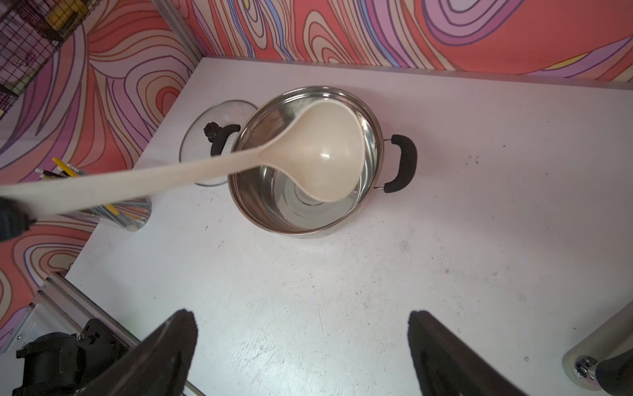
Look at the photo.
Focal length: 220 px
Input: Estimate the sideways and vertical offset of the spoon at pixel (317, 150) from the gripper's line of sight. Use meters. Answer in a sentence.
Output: The sideways and vertical offset from the gripper's axis to the spoon at pixel (317, 150) is 0.010 m to the right and 0.026 m up.
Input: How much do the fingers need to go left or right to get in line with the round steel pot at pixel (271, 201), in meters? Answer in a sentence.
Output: The lateral shift required before the jaws line up with the round steel pot at pixel (271, 201) is 0.075 m to the left.
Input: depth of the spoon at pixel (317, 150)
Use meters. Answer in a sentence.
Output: The spoon at pixel (317, 150) has a depth from the camera of 0.228 m.
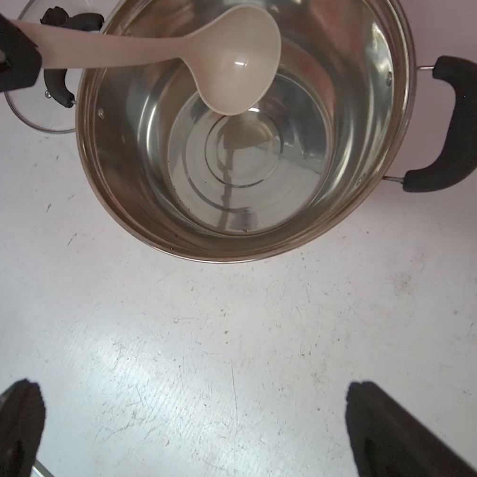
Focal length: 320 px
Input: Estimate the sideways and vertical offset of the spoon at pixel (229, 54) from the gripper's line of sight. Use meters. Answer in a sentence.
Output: The sideways and vertical offset from the gripper's axis to the spoon at pixel (229, 54) is 0.026 m to the right and 0.085 m up.
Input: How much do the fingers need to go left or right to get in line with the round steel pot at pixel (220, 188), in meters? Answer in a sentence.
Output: The lateral shift required before the jaws line up with the round steel pot at pixel (220, 188) is 0.020 m to the right.
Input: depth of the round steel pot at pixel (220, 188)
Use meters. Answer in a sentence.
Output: The round steel pot at pixel (220, 188) has a depth from the camera of 0.361 m.
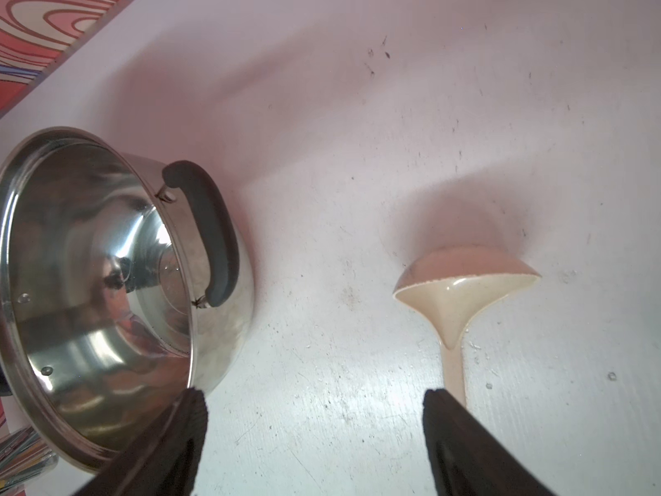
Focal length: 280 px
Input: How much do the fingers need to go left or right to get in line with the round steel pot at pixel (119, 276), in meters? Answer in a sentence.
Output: The lateral shift required before the jaws line up with the round steel pot at pixel (119, 276) is 0.257 m to the left.
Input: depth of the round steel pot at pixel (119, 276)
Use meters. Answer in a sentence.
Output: The round steel pot at pixel (119, 276) has a depth from the camera of 0.355 m.
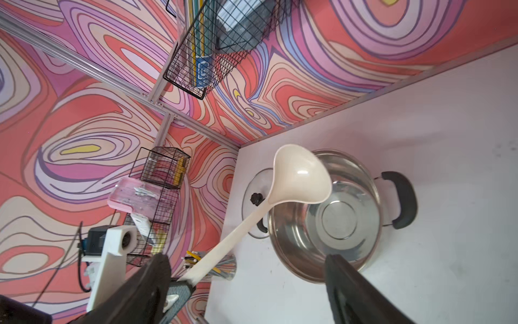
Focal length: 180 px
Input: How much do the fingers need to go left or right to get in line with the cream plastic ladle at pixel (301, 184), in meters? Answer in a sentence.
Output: The lateral shift required before the jaws line up with the cream plastic ladle at pixel (301, 184) is 0.075 m to the right.
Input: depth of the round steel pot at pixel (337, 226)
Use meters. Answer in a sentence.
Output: The round steel pot at pixel (337, 226) has a depth from the camera of 0.456 m.
